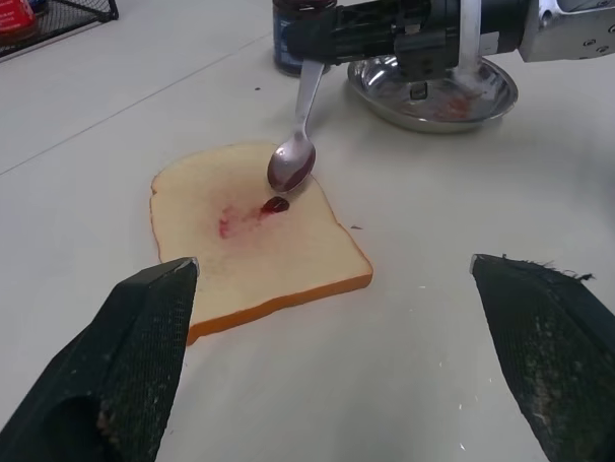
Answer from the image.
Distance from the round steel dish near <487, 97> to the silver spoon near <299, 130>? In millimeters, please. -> around 180 millimetres
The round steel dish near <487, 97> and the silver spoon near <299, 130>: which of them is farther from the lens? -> the round steel dish
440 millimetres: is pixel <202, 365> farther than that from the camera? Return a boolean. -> false
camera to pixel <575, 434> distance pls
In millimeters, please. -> around 65 millimetres
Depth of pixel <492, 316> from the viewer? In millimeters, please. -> around 93 millimetres
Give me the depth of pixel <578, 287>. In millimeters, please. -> around 74 millimetres
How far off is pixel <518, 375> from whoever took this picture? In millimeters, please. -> around 81 millimetres
